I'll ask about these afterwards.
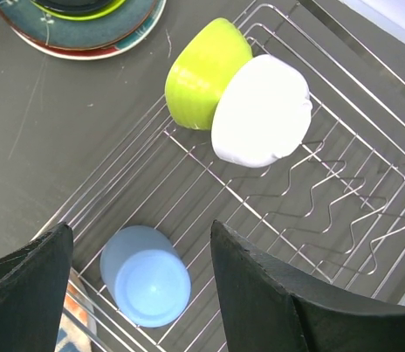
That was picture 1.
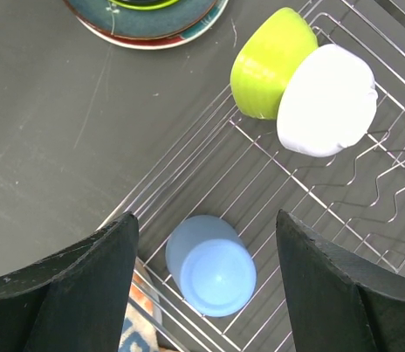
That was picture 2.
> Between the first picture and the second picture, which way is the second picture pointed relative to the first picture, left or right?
left
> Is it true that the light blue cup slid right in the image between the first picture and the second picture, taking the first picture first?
yes
